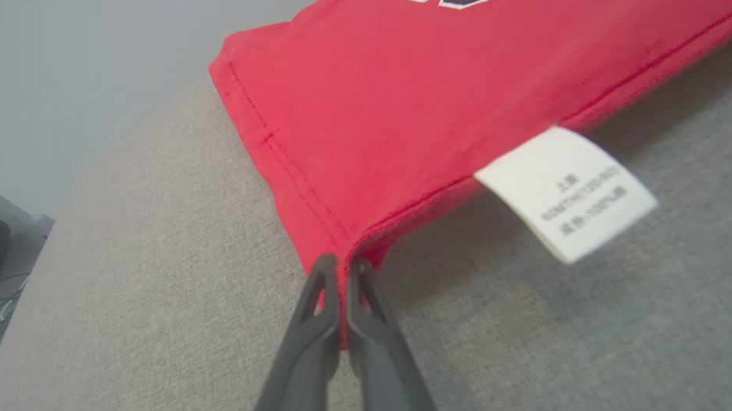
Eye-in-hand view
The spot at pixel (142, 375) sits 16.4 centimeters from the camera.
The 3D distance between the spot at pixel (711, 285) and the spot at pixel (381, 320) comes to 9.7 centimeters.
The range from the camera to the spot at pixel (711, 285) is 10.7 centimeters.
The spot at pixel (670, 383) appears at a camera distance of 9.9 centimeters.
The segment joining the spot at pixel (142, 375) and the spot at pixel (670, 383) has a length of 19.2 centimeters.
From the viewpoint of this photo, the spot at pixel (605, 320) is 11.2 centimeters away.
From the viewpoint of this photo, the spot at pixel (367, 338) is 7.3 centimeters away.
